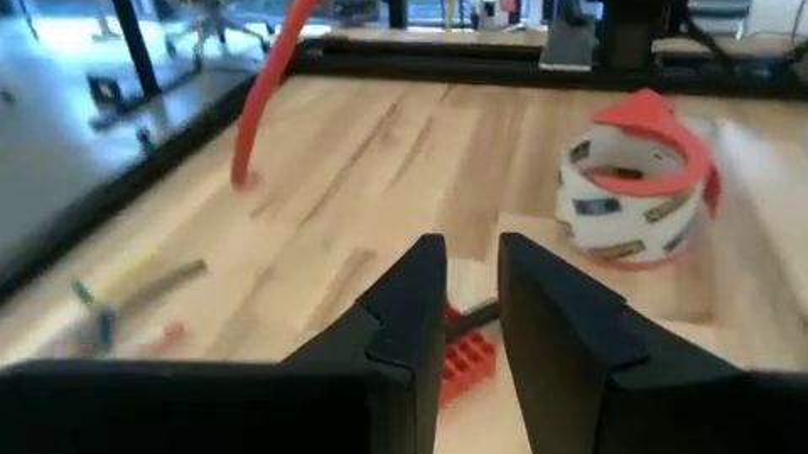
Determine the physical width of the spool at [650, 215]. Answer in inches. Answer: The spool at [650, 215]: about 3.9 inches.
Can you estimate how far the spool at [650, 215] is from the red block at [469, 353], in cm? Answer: 12.8 centimeters
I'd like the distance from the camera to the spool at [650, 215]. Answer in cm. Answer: Somewhere near 29.9 centimeters.
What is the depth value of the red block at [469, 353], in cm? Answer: The camera is 25.7 centimeters from the red block at [469, 353].
